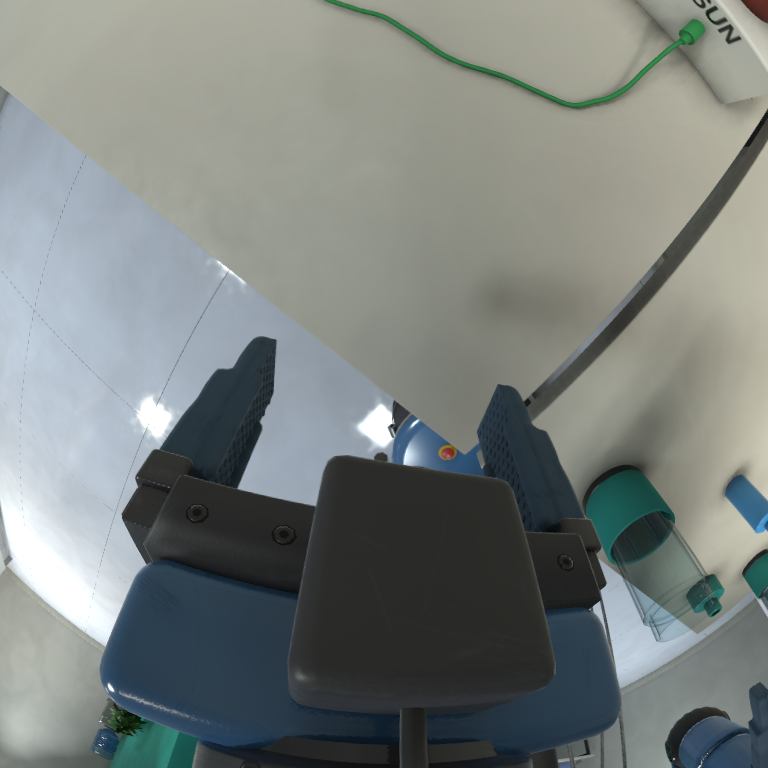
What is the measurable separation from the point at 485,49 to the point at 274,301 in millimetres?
252

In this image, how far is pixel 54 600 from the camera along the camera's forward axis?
8.057ft

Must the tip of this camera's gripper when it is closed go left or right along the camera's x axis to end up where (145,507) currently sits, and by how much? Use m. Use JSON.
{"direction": "left", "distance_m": 0.055}

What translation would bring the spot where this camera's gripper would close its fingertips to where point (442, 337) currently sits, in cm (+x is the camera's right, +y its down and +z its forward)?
(4.4, -3.7, 11.4)

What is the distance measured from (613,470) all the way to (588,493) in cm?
3.4

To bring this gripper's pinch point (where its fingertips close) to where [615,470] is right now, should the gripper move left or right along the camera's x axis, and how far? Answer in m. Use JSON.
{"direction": "right", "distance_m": 0.228}

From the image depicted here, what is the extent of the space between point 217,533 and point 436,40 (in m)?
0.31

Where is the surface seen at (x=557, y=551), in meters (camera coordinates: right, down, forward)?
(0.040, 0.038, 0.072)

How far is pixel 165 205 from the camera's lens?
0.776ft

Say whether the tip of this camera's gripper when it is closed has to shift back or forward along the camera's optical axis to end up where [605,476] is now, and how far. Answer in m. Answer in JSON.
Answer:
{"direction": "forward", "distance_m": 0.151}

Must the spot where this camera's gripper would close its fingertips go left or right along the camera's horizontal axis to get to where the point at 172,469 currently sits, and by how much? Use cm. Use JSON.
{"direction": "left", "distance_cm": 5.1}

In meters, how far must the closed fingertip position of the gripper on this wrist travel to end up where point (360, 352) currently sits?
0.13

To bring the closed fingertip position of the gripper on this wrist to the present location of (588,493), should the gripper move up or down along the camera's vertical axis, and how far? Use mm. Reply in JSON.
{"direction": "down", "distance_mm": 108}

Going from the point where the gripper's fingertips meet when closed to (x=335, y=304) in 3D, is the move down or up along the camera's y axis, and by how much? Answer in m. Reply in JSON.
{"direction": "up", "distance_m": 0.061}

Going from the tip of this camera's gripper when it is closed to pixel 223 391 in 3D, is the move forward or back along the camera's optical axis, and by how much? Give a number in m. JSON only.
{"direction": "back", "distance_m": 0.049}

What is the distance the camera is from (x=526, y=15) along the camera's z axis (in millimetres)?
162

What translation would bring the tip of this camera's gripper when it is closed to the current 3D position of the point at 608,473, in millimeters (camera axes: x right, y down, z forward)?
(221, 86, 151)

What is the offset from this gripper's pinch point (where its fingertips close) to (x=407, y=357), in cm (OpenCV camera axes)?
(1.8, -2.2, 12.2)

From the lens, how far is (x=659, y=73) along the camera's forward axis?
16.4cm

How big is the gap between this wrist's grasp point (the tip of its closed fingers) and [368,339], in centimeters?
12.3
